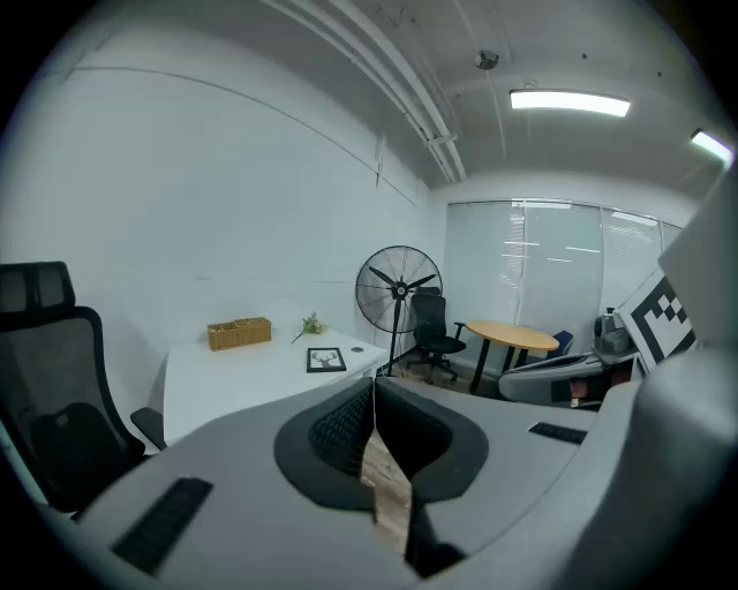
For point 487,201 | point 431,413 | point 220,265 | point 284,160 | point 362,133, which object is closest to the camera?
point 431,413

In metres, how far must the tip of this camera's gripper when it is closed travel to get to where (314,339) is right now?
0.890

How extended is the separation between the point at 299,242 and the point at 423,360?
212.7cm

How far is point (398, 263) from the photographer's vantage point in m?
1.465

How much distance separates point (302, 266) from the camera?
1050mm

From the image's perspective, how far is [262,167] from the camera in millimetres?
742

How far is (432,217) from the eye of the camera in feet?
7.954

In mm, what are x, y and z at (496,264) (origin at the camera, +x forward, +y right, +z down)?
(1934, 1621, -374)

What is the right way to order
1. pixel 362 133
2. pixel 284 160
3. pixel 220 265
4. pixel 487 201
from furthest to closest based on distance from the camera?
pixel 487 201
pixel 362 133
pixel 284 160
pixel 220 265

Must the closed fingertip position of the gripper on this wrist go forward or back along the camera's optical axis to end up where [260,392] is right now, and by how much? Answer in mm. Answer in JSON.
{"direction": "forward", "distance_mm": 326}

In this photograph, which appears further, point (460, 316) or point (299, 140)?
point (460, 316)

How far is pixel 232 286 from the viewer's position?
0.745 meters

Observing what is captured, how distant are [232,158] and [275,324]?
94.7 centimetres

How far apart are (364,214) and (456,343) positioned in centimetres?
165.3

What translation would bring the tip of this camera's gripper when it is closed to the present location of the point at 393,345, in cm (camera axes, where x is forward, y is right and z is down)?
(150.9, 21.9, 44.3)

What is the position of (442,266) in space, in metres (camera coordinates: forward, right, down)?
(2.376, 1.035, -0.385)

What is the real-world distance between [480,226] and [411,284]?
1511 mm

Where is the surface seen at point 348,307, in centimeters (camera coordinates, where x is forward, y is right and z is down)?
(141.8, -17.5, 11.2)

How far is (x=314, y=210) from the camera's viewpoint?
3.447 feet

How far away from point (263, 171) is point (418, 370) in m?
2.362

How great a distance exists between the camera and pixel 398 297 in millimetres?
1477

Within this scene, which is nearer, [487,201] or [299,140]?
[299,140]

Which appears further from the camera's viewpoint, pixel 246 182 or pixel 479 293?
pixel 479 293

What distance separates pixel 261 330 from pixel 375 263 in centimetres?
99.5

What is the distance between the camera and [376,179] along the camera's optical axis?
1.463 metres

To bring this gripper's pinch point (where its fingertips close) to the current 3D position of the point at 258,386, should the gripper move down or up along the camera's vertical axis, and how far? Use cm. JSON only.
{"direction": "down", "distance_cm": 24.4}

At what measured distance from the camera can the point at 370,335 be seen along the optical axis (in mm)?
1693
